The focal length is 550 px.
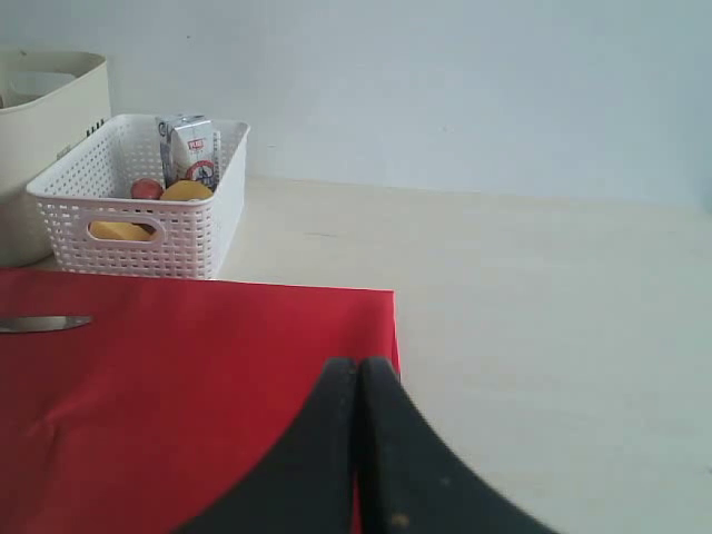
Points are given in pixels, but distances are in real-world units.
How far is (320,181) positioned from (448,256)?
0.735ft

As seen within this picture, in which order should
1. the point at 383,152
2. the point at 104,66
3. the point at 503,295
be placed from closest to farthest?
1. the point at 503,295
2. the point at 104,66
3. the point at 383,152

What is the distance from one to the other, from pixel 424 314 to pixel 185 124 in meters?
0.30

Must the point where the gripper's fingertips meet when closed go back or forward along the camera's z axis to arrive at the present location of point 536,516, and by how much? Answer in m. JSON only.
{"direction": "forward", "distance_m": 0.191}

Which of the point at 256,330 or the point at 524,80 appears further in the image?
the point at 524,80

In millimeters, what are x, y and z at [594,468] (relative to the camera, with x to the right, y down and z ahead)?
(148, 138, 341)

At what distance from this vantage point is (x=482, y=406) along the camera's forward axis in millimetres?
381

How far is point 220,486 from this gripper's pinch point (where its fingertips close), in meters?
0.23

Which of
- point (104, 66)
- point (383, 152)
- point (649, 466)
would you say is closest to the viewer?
point (649, 466)

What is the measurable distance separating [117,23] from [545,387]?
0.58 meters

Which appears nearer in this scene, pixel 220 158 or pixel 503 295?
pixel 503 295

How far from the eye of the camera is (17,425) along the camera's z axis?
0.34 meters

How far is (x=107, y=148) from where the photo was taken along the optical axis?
571 millimetres

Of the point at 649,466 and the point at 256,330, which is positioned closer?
the point at 649,466

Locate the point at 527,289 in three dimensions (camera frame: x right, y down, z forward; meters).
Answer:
(0.161, 0.042, 0.510)

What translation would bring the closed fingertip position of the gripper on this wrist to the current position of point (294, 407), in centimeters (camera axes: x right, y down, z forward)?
(-3.9, 7.4, 23.7)

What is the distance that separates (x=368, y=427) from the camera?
0.293 feet

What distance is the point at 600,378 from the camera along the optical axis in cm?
41.1

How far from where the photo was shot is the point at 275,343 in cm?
40.8

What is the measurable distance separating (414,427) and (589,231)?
591mm

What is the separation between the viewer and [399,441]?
8.3 centimetres

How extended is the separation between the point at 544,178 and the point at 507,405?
380 mm

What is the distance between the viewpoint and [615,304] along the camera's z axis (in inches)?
19.57

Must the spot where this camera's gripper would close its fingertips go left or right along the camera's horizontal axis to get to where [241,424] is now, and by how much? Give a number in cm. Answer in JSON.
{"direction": "left", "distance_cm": 7.0}

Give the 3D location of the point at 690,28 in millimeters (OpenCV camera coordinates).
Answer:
(355, -229, 584)

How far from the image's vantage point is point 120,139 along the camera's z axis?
60.0 cm

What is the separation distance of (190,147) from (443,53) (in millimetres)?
294
